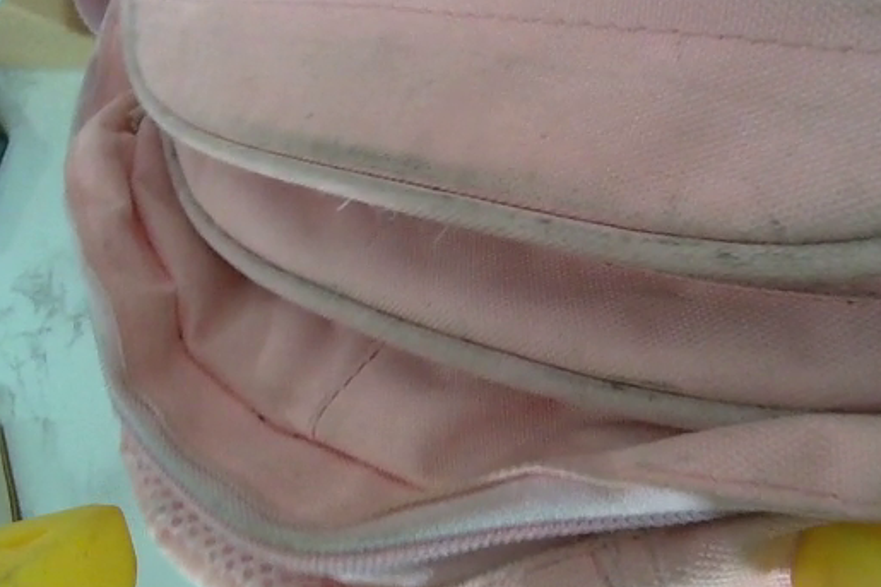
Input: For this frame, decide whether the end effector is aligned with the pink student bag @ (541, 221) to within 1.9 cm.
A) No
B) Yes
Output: A
